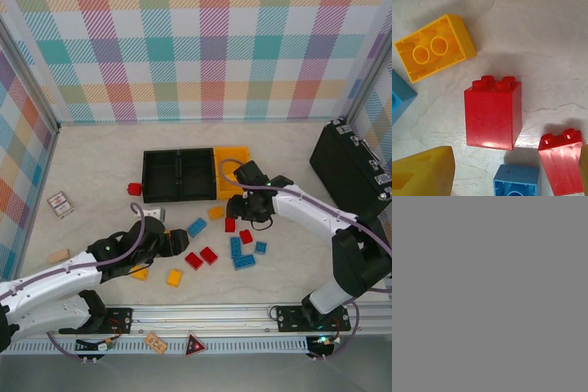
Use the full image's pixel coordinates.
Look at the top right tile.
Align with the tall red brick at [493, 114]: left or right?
left
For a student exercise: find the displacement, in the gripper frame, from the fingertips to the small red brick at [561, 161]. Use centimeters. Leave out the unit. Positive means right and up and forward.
3.2, -4.8, 4.2
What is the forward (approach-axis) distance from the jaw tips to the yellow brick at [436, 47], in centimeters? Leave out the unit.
7.6
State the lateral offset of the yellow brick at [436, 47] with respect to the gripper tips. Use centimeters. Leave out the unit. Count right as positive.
-5.4
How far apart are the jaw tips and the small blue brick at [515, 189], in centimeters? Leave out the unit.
8.1
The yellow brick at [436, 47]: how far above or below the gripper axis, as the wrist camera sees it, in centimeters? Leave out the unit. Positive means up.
2.2
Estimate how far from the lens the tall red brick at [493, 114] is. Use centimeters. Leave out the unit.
13.9
